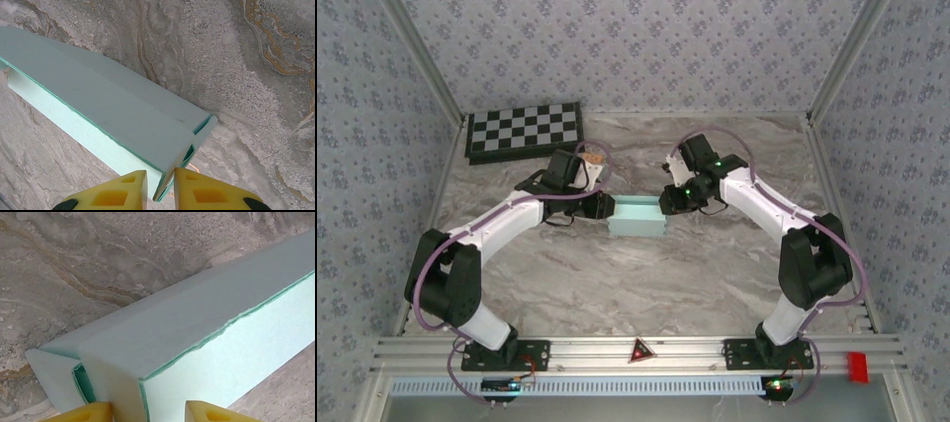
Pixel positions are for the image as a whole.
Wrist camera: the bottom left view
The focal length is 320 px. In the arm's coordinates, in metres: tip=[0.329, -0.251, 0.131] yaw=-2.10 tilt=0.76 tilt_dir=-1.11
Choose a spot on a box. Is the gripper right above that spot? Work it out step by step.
Box: pixel (236, 307)
Going straight down, the gripper lands at: (147, 419)
Error right in the picture ≈ 0.031 m
Error up in the picture ≈ 0.034 m
Picture right, in the arm's axes = (cos(yaw), sin(yaw)) = (cos(-2.10), sin(-2.10)) = (-0.505, -0.863)
Picture up, in the arm's axes = (-sin(yaw), cos(yaw)) = (0.863, -0.505)
Move = error right × picture right + error up × picture up = 0.031 × (-0.505, -0.863) + 0.034 × (0.863, -0.505) = (0.014, -0.044) m
Target = tip + move = (0.329, -0.251) + (0.014, -0.044) = (0.343, -0.295) m
Length of the move = √(0.014² + (-0.044)²) = 0.046 m
Lined up (within 0.02 m)? 0.046 ≥ 0.02, so no
